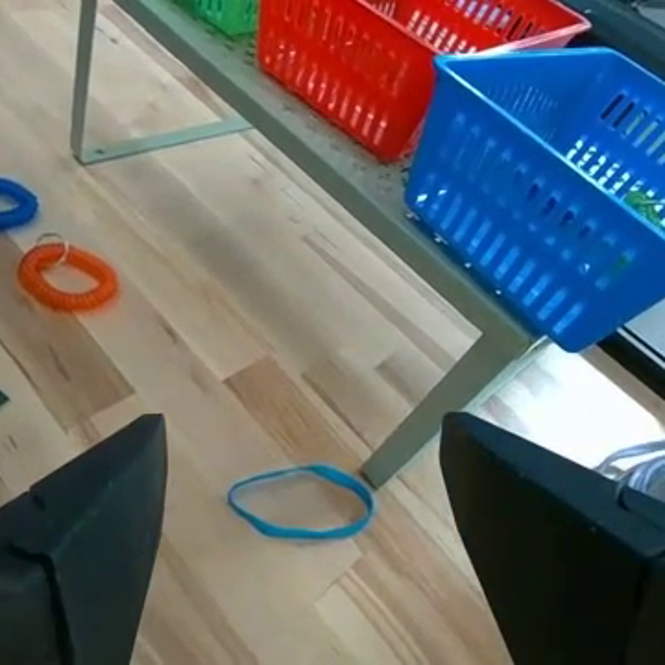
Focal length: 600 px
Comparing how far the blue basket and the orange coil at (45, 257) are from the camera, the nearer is the blue basket.
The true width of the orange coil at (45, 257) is 58 millimetres.
